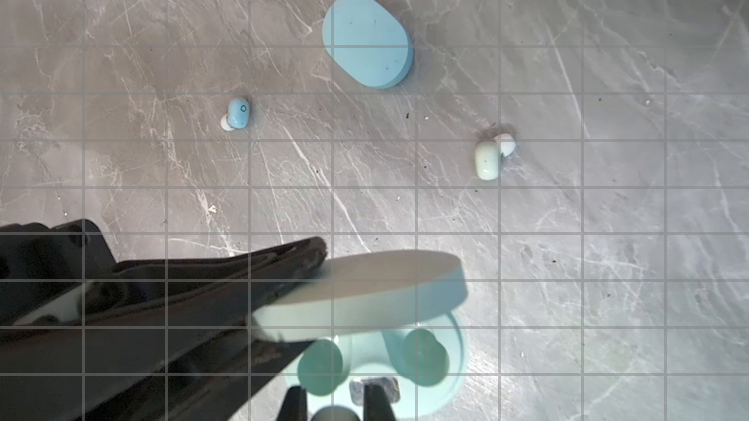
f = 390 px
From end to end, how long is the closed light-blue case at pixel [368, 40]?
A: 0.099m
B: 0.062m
B
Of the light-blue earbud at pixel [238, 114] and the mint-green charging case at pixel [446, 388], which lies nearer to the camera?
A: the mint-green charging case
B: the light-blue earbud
A
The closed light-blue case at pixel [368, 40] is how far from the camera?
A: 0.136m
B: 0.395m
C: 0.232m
C
